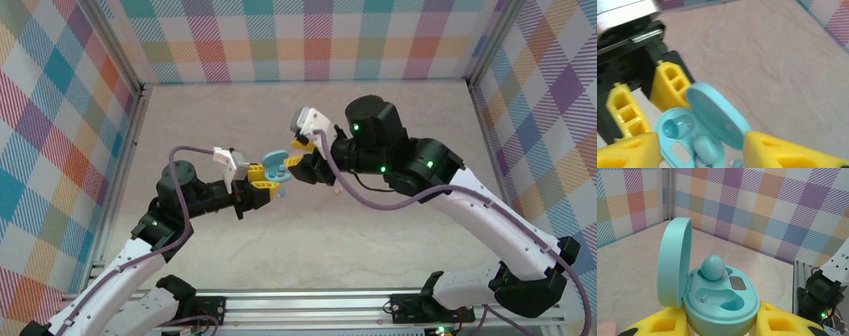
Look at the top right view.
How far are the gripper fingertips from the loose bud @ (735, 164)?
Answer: The loose bud @ (735, 164) sits 38.9 cm from the gripper's fingertips.
